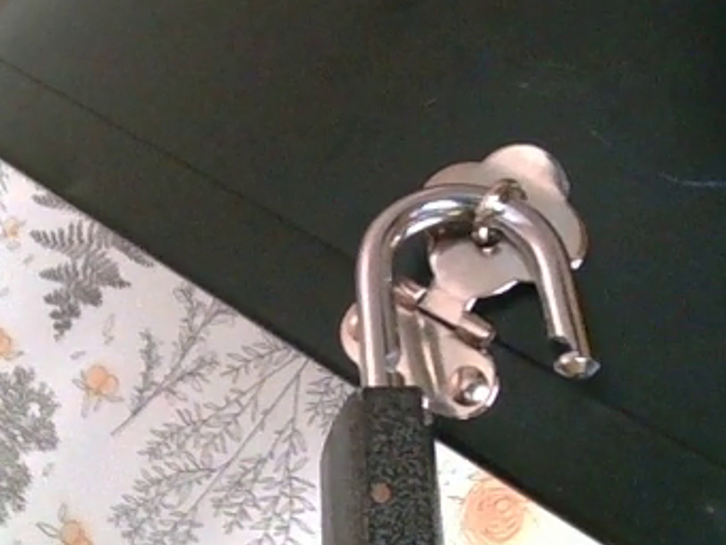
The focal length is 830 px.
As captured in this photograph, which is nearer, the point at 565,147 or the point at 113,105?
the point at 565,147

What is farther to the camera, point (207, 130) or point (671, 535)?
point (207, 130)

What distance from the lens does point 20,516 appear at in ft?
1.091

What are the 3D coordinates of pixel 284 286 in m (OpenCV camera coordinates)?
(-0.012, 0.002, 0.125)

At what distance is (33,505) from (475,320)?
0.284m

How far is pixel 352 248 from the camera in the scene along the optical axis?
123 mm

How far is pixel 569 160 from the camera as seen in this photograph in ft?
0.383

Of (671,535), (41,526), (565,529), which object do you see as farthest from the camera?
(41,526)

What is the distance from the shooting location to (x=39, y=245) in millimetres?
369

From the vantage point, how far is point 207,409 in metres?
0.318

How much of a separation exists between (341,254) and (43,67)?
0.235 feet

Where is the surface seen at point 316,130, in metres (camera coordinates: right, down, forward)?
(-0.007, -0.022, 0.131)

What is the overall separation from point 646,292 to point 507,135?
0.099 ft

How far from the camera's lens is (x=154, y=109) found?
0.142 m

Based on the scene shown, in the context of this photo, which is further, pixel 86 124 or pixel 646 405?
pixel 86 124

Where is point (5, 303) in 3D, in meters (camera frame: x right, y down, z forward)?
(-0.158, 0.014, 0.366)

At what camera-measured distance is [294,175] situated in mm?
129

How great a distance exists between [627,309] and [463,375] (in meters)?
0.024

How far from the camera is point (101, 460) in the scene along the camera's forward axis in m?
0.327

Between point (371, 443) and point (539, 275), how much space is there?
0.108ft

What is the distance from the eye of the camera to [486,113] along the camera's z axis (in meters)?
0.123

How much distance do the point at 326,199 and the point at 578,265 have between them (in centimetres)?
3.9

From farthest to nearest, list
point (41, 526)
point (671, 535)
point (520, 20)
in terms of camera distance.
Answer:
point (41, 526) → point (520, 20) → point (671, 535)
